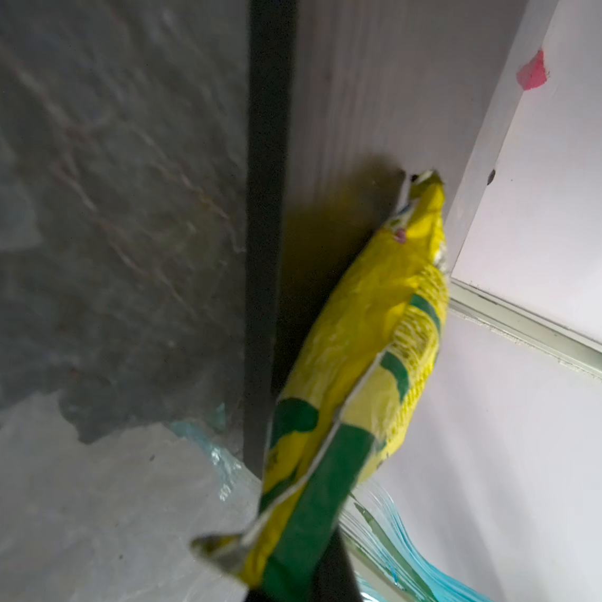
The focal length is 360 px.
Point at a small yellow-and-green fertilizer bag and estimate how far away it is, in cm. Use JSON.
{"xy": [370, 357], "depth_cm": 9.1}
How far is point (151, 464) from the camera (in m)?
0.10
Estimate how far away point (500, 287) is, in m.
0.59
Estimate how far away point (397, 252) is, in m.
0.12
